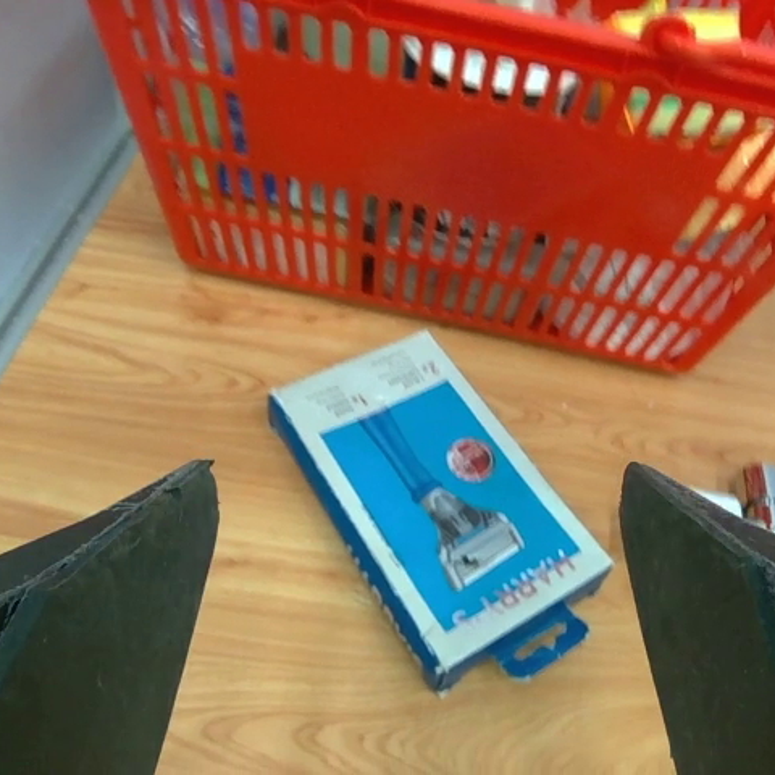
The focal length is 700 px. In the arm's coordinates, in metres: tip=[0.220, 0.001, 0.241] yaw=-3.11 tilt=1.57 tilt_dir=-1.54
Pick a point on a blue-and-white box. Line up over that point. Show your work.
Blue-and-white box: pixel (480, 557)
Going straight down, the gripper lands at: (357, 739)
Error right in the picture: about 0.058 m
Error up in the picture: about 0.083 m
Picture right, in the arm's axes = (cos(yaw), sin(yaw)) = (cos(-3.11), sin(-3.11)) = (-1.000, -0.032)
Picture up, in the arm's axes = (-sin(yaw), cos(yaw)) = (0.032, -1.000)
Move = error right * picture right + error up * picture up = 0.058 * (-1.000, -0.032) + 0.083 * (0.032, -1.000) = (-0.055, -0.085) m
New position = tip + move = (0.220, 0.001) + (-0.055, -0.085) = (0.165, -0.084) m
Distance to move = sqrt((-0.055)^2 + (-0.085)^2) = 0.101 m
Lined up before the move (within 0.02 m)? 0.101 >= 0.02, so no
